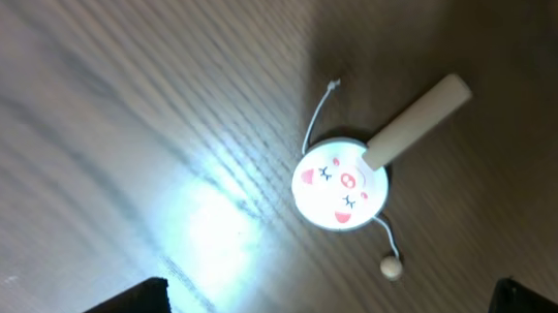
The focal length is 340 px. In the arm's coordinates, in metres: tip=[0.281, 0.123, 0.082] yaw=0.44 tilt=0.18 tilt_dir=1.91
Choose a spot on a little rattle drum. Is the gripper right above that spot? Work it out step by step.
Little rattle drum: pixel (339, 177)
Going straight down, the gripper lands at: (320, 197)
Gap right in the image ≈ 0.010 m
Gap up in the image ≈ 0.012 m
Image right, in the arm's axes = (cos(yaw), sin(yaw)) = (cos(0.44), sin(0.44)) = (0.905, 0.426)
Image up, in the arm's axes = (-sin(yaw), cos(yaw)) = (-0.426, 0.905)
Move = gap right * image right + gap up * image up = 0.010 * (0.905, 0.426) + 0.012 * (-0.426, 0.905) = (0.004, 0.015) m
New position = tip + move = (0.281, 0.123) + (0.004, 0.015) = (0.285, 0.138) m
Length of the move = sqrt(0.004^2 + 0.015^2) = 0.016 m
Lined up (within 0.02 m)? 0.016 < 0.02, so yes
